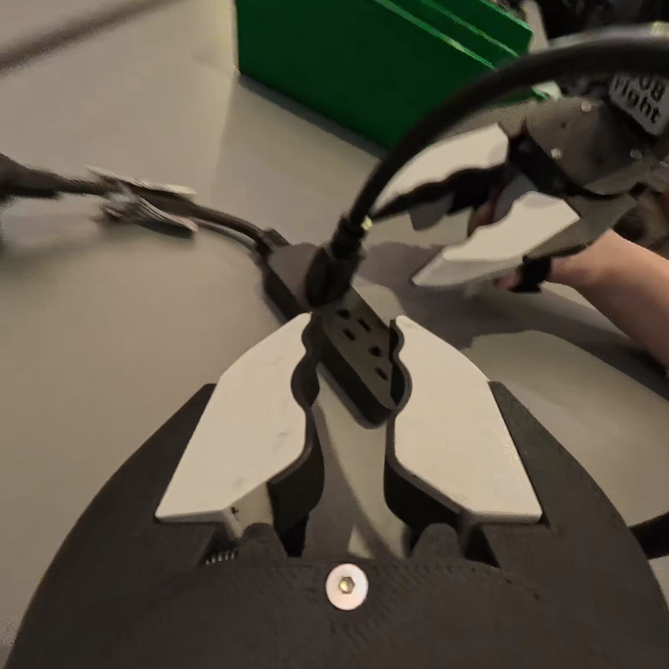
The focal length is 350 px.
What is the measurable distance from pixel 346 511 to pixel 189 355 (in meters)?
0.115

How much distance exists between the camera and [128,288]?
0.202 metres

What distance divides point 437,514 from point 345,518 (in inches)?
4.74

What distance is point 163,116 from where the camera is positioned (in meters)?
0.286

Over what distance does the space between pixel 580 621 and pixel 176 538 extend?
6.4cm

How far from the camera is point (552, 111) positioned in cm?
19.8

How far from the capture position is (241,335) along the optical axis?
0.207 meters

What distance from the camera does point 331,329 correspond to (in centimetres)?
19.7

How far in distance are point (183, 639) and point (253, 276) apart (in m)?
0.203

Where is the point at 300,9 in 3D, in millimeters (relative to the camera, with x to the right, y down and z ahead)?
(-26, -262, 293)

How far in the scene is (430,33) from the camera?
274 millimetres

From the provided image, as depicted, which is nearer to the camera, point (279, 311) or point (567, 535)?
point (567, 535)

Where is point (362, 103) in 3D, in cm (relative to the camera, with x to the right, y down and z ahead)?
(2.7, -21.8, 33.6)

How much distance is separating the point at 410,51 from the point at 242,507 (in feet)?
1.164

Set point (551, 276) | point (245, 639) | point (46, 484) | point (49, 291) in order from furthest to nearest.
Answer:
1. point (551, 276)
2. point (49, 291)
3. point (46, 484)
4. point (245, 639)

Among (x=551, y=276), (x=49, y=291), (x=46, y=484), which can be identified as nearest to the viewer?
(x=46, y=484)

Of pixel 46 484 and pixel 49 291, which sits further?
pixel 49 291

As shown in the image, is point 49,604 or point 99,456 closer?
point 49,604

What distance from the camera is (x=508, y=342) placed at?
270mm

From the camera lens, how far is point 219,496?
6.7 centimetres

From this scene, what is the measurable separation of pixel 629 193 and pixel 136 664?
0.271 m

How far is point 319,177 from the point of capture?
1.007ft

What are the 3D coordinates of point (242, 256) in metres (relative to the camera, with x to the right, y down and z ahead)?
(-0.060, -0.051, 0.237)
